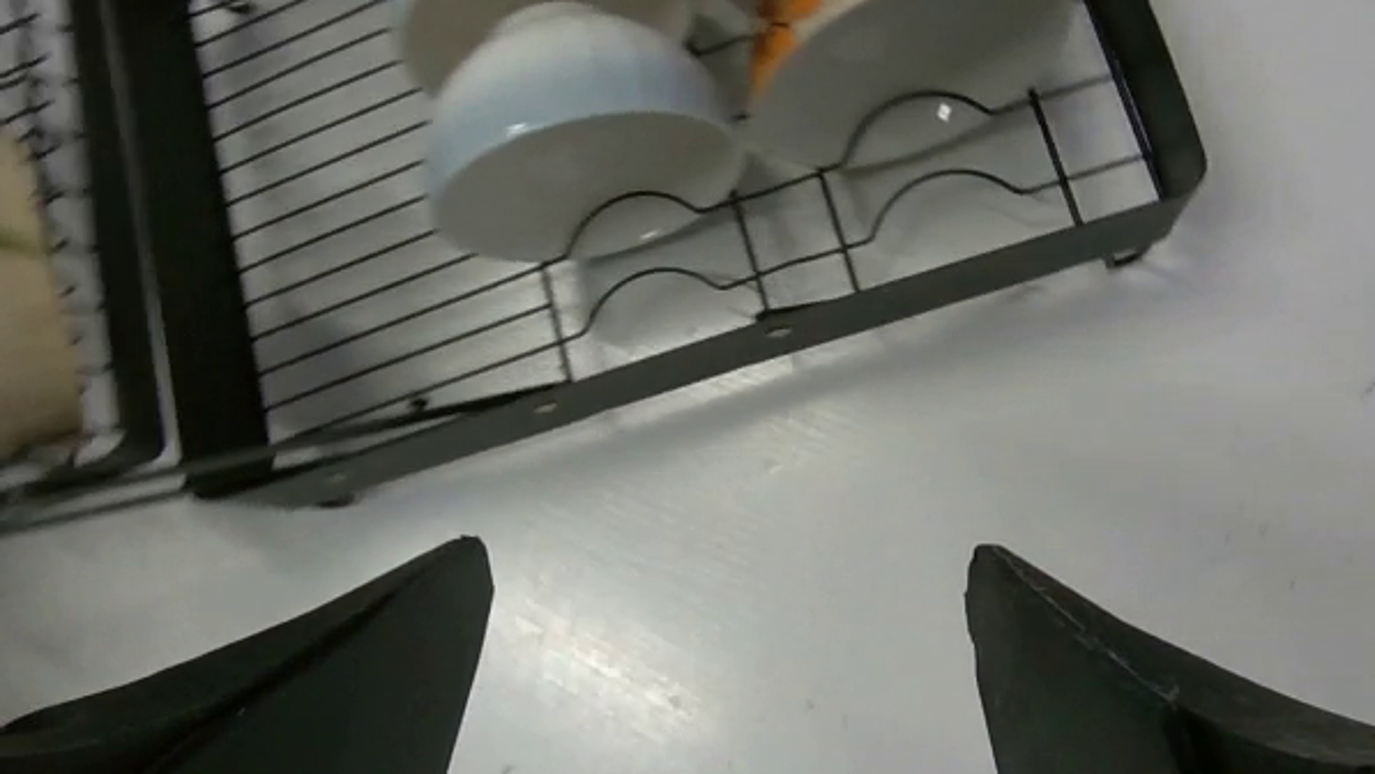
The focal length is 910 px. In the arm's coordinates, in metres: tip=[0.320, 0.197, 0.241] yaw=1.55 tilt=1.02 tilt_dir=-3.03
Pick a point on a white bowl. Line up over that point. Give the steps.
White bowl: pixel (581, 111)
Spot straight below the gripper: (871, 569)
Offset right in the image ≈ -0.076 m
Offset up in the image ≈ 0.143 m
Image right, in the arm's axes = (cos(yaw), sin(yaw)) = (cos(1.55), sin(1.55)) = (0.021, 1.000)
Image up, in the arm's axes = (-sin(yaw), cos(yaw)) = (-1.000, 0.021)
Move = offset right * image right + offset up * image up = -0.076 * (0.021, 1.000) + 0.143 * (-1.000, 0.021) = (-0.145, -0.073) m
Target = tip + move = (0.320, 0.197) + (-0.145, -0.073) = (0.175, 0.124) m
Length of the move = sqrt((-0.145)^2 + (-0.073)^2) = 0.162 m
Lined up before the move (within 0.02 m)? 0.162 >= 0.02, so no
